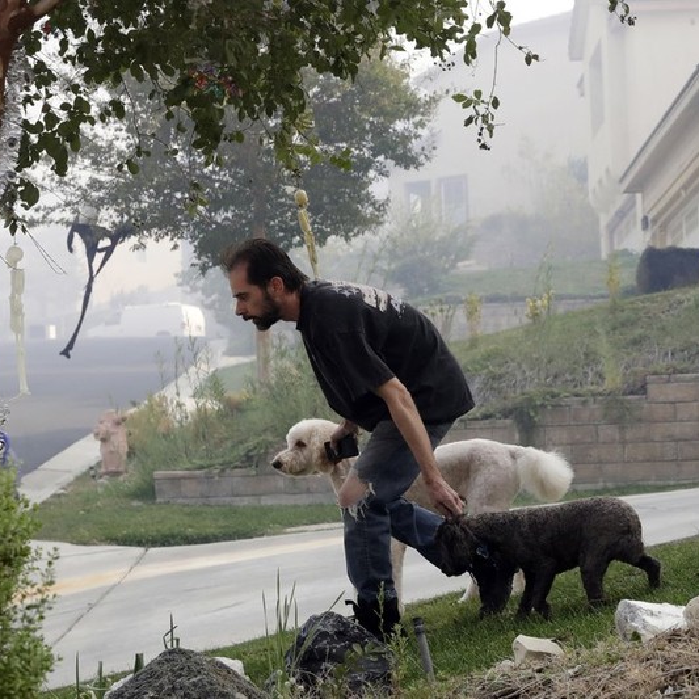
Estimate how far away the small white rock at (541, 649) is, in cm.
496.5
